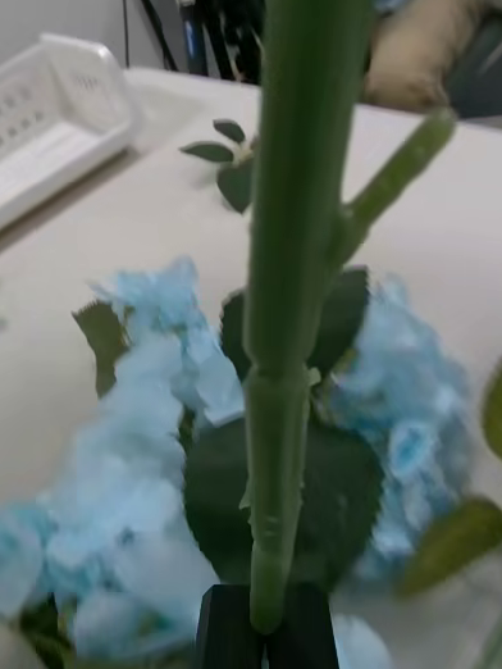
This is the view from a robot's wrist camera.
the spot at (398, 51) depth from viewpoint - 1048mm
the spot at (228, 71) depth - 1124mm
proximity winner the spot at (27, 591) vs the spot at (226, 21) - the spot at (27, 591)
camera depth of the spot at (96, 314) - 386mm
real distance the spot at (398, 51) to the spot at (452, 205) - 821mm
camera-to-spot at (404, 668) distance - 213mm
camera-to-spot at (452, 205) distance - 401mm
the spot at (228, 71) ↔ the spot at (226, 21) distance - 114mm
